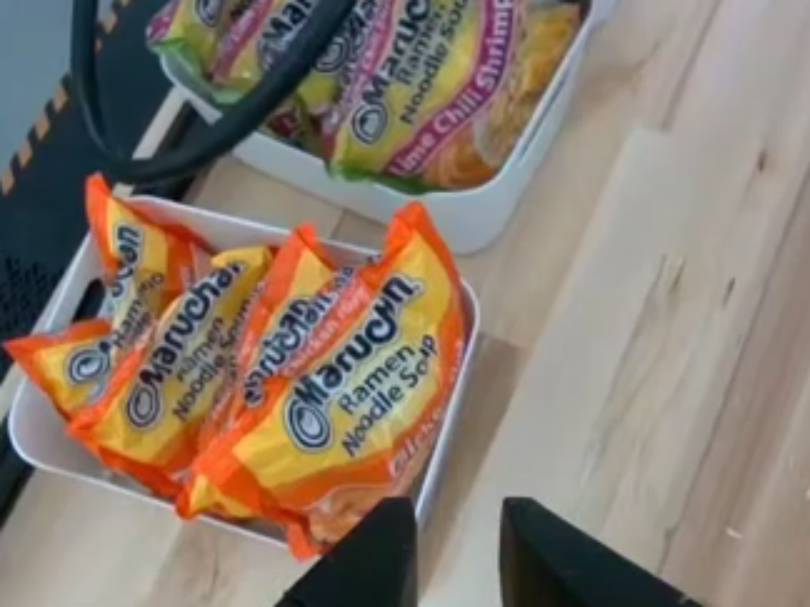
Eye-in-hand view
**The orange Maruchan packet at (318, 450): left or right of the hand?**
left

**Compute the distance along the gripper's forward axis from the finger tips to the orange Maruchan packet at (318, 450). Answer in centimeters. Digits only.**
18.8

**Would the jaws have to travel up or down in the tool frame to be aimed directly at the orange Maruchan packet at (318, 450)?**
down

